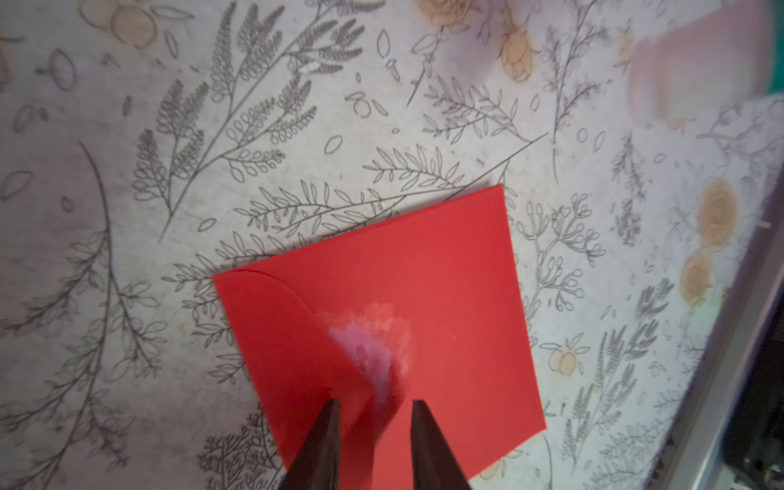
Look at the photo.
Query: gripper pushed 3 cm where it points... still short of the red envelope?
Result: No.
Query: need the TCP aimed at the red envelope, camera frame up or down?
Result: up
